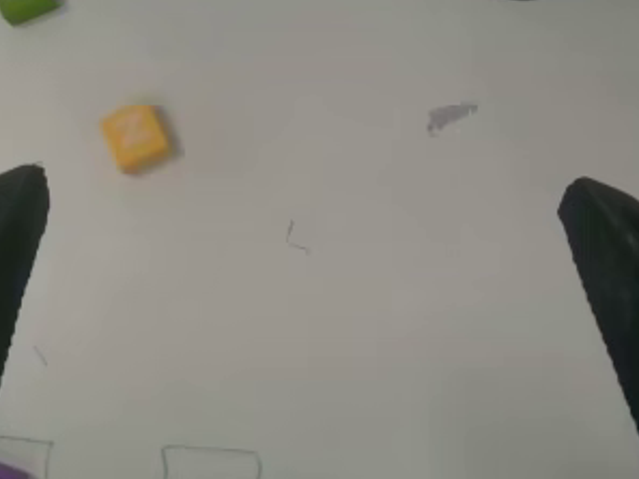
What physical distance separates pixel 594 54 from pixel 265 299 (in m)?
0.219

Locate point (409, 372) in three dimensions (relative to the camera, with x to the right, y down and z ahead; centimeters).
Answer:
(4.5, 6.7, 36.1)

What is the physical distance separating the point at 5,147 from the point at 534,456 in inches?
12.68

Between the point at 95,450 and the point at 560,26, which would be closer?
the point at 95,450

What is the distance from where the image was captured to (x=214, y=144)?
376 mm

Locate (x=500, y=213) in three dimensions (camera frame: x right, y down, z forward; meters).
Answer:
(0.093, -0.014, 0.374)

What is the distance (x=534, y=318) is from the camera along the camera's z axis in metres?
0.367

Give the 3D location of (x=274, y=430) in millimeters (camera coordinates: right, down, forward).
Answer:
(-24, 97, 356)

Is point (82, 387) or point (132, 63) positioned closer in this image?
point (82, 387)

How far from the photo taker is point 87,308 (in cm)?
36.2

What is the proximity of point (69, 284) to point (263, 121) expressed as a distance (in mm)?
136

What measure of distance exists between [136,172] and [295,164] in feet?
0.284

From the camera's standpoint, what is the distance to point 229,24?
38.5cm

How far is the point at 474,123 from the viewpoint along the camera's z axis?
380 millimetres

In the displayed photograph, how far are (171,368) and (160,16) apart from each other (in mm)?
195

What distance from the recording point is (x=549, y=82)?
38.4 centimetres

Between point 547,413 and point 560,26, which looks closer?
point 547,413

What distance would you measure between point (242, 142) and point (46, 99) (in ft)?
0.374

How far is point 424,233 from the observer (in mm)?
371

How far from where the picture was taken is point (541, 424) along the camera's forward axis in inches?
14.14

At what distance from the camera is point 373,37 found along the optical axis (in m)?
0.385
